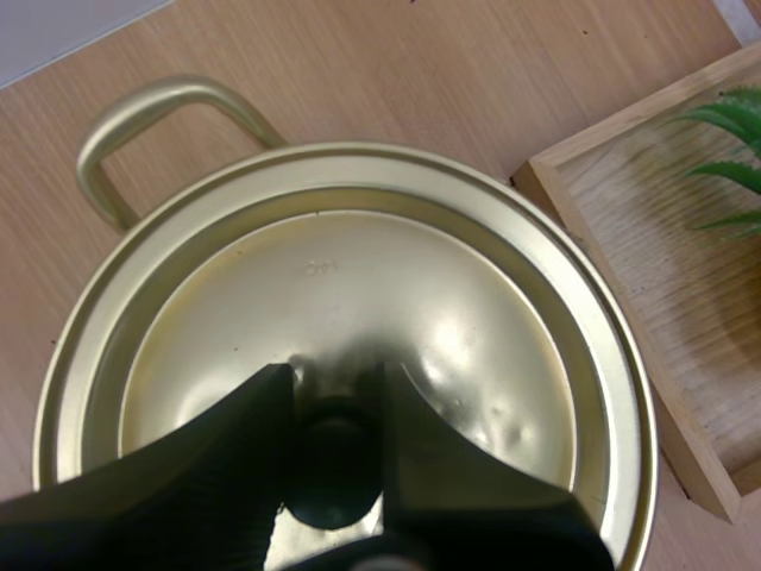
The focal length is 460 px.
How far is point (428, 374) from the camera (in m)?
0.130
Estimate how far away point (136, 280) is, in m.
0.129
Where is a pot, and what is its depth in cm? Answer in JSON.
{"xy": [326, 258], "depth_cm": 13.6}
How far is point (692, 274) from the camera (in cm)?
19.6
